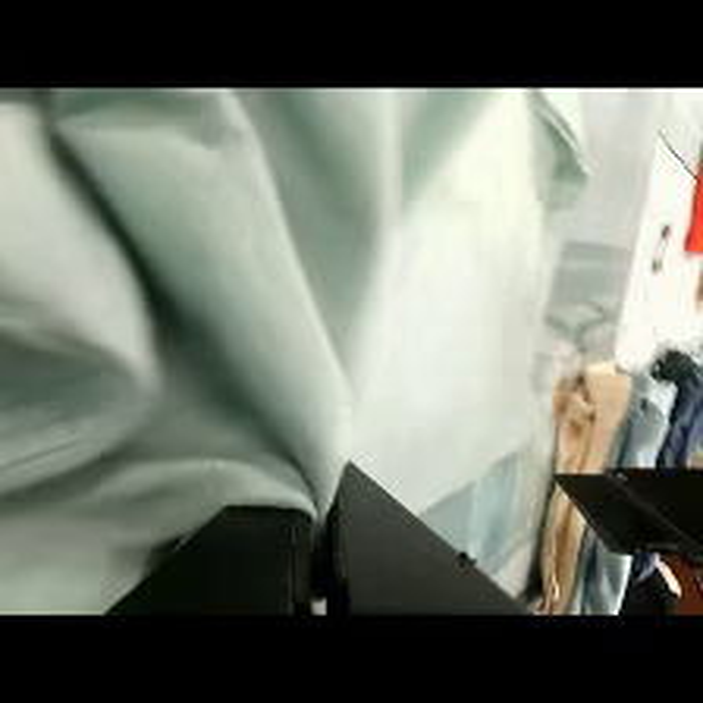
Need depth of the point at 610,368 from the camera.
That's 69.8 centimeters.
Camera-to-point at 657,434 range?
Roughly 66.4 centimeters.
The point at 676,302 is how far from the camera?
That's 105.1 centimeters.
